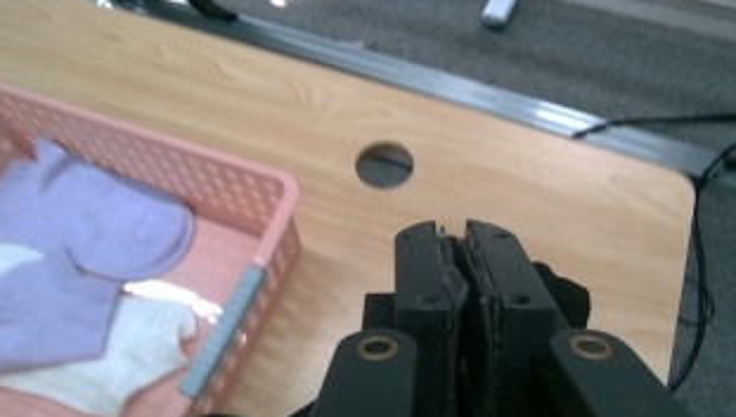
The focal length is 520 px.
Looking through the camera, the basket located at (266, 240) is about 31.8 centimeters away.
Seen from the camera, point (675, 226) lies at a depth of 39.2 centimeters.
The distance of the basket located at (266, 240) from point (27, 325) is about 19.3 centimeters.
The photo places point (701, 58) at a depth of 131.1 centimeters.
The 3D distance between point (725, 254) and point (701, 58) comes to 58.8 centimeters.
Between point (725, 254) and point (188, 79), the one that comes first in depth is point (188, 79).
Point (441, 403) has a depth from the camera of 7.8 centimeters.
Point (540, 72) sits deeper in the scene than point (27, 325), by 94.8 centimeters.
